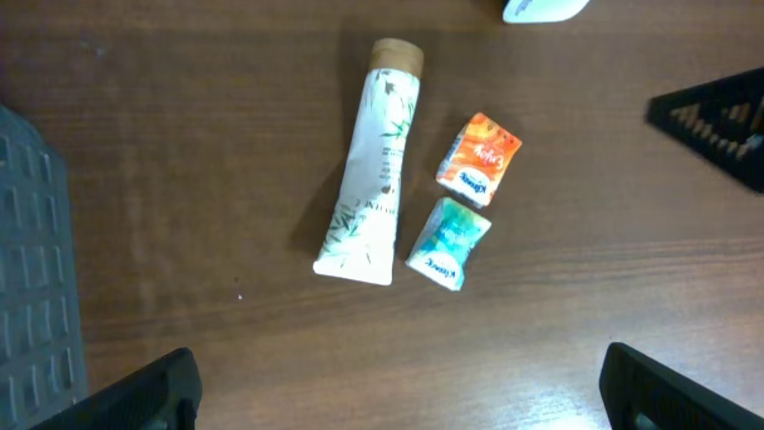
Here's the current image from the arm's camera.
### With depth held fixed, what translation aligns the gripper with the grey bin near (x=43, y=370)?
0.233 metres left / 0.128 metres down

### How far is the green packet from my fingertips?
~0.277 metres

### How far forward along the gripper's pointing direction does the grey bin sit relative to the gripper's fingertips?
~0.123 metres

